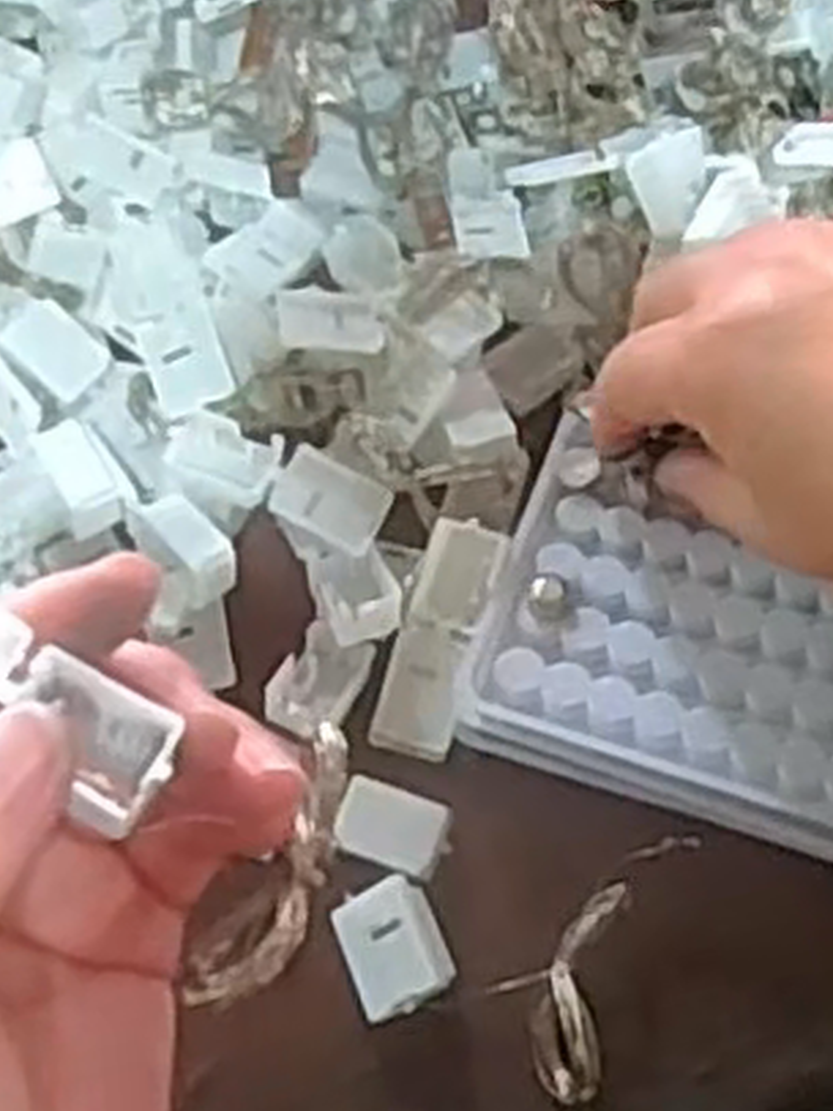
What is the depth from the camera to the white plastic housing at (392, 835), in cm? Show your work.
Edge pixels: (338, 807), (446, 847)
Real size across the view: about 2.7 cm
Apparent size = sqrt((446 - 338)^2 + (847 - 807)^2) = 115 px
Focal length: about 1580 px
Depth = focal length * real size / apparent size = 1580 * 2.7 / 115 = 37.1 cm
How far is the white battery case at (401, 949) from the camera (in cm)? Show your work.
Edge pixels: (368, 887), (417, 1010)
Real size across the view: about 3.0 cm
Apparent size = sqrt((417 - 368)^2 + (1010 - 887)^2) = 132 px
Depth = focal length * real size / apparent size = 1580 * 3.0 / 132 = 35.9 cm
